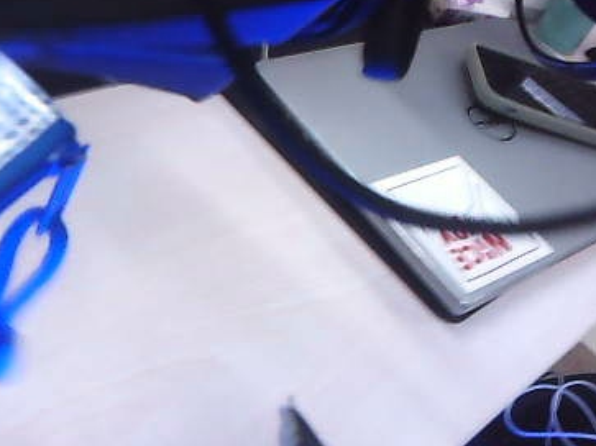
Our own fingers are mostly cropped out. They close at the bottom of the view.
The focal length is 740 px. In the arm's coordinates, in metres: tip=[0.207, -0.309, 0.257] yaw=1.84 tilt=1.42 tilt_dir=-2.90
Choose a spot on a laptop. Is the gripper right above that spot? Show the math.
Laptop: at (429, 199)
Where the gripper would land: below the picture
Offset right in the picture: about 0.209 m
Offset up in the picture: about 0.317 m
Picture right, in the arm's axes = (cos(yaw), sin(yaw)) = (cos(1.84), sin(1.84)) = (-0.266, 0.964)
Picture up, in the arm's axes = (-sin(yaw), cos(yaw)) = (-0.964, -0.266)
Move = offset right * picture right + offset up * picture up = 0.209 * (-0.266, 0.964) + 0.317 * (-0.964, -0.266) = (-0.361, 0.117) m
Target = tip + move = (0.207, -0.309) + (-0.361, 0.117) = (-0.154, -0.192) m
Distance to move = sqrt((-0.361)^2 + 0.117^2) = 0.379 m
Lined up (within 0.02 m)? 0.379 >= 0.02, so no
